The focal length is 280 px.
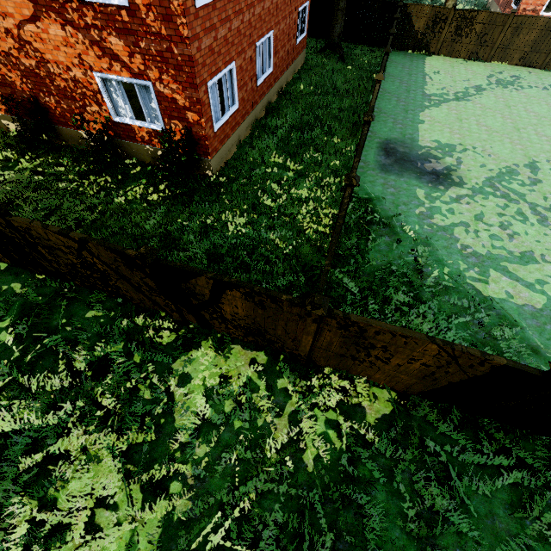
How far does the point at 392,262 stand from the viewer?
7.98 metres

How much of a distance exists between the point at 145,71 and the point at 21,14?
3.68 meters

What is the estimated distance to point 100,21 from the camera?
7.18m

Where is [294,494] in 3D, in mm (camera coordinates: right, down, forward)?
(313, 3709, 4664)

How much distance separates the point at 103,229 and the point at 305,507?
8403 mm

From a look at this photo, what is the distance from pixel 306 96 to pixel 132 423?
1511 centimetres

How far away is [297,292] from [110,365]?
4.61m

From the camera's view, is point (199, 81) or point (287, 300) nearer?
point (287, 300)

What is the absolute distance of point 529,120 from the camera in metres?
13.5

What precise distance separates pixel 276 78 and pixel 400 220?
32.2 feet

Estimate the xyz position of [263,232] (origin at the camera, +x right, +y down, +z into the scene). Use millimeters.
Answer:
(-354, -1324, 8391)

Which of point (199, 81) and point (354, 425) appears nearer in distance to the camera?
point (354, 425)

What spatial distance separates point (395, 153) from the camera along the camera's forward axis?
37.5ft

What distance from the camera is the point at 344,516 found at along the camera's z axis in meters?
4.66

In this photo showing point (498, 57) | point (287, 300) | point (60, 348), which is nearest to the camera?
point (287, 300)

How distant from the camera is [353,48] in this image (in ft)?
63.2

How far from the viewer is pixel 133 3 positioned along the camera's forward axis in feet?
21.8

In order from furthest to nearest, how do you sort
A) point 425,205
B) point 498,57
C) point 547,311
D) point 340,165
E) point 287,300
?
point 498,57 → point 340,165 → point 425,205 → point 547,311 → point 287,300

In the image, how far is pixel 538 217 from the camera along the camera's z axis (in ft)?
30.5

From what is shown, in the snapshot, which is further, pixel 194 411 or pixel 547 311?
pixel 547 311

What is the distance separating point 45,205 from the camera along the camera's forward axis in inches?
341

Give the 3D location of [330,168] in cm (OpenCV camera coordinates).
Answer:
(211, -414, 1065)

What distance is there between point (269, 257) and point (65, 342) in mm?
5304
